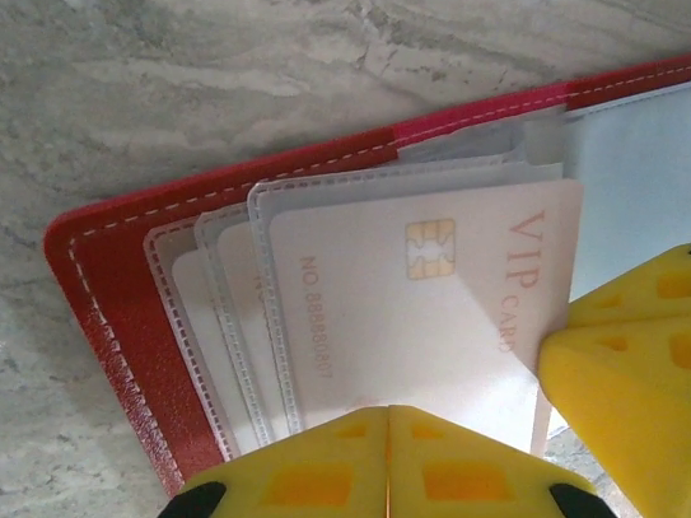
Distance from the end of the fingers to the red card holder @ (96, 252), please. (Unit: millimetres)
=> 59 mm
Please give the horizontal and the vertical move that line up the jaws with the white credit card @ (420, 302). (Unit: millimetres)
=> Right 6 mm; up 23 mm
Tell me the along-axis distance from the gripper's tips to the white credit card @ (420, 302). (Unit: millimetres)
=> 9 mm
